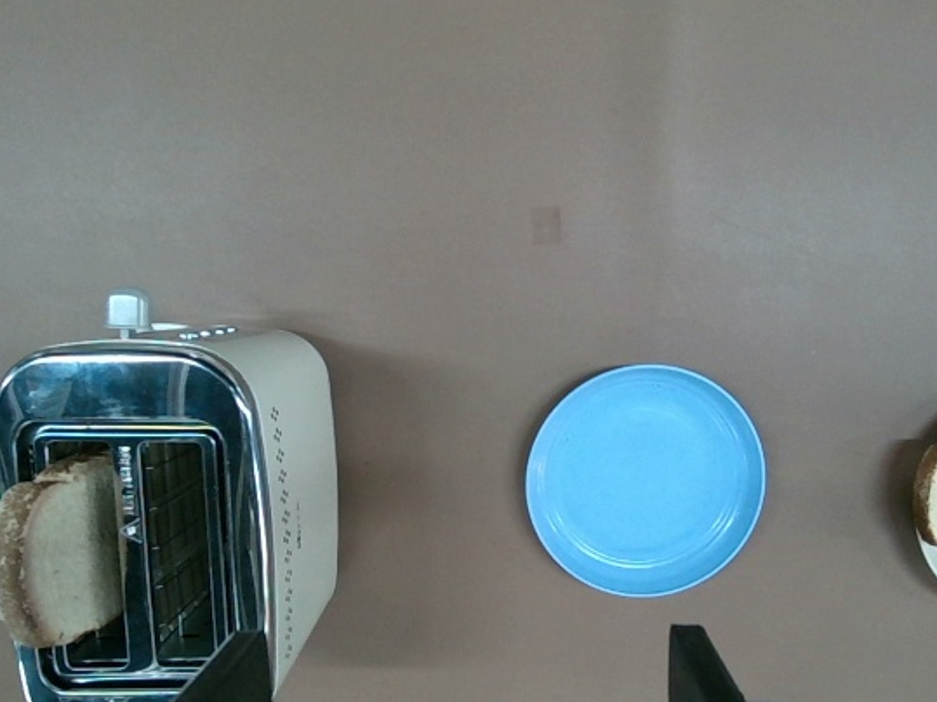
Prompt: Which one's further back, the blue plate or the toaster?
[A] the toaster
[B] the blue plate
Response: [B] the blue plate

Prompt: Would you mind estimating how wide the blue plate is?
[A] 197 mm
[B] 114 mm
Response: [A] 197 mm

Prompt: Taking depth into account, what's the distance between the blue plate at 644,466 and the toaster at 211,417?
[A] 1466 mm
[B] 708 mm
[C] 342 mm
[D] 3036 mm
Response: [C] 342 mm

